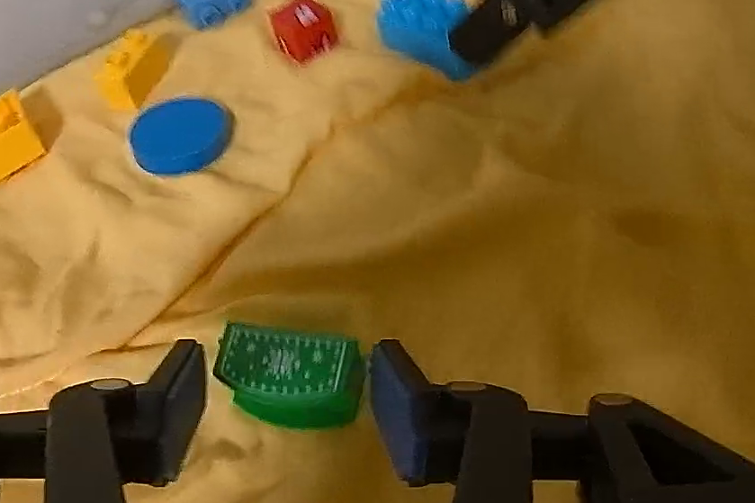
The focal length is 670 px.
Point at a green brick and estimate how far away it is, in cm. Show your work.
Pixel: (292, 372)
Edges: (284, 428), (294, 329)
Size in pixels = sqrt((294 - 284)^2 + (428 - 329)^2) = 100 px
True size ≈ 2.6 cm
Distance = focal length * true size / size in pixels = 670 * 2.6 / 100 = 17.4 cm
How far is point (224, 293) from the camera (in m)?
0.208
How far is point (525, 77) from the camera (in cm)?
24.7
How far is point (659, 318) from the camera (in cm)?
17.0
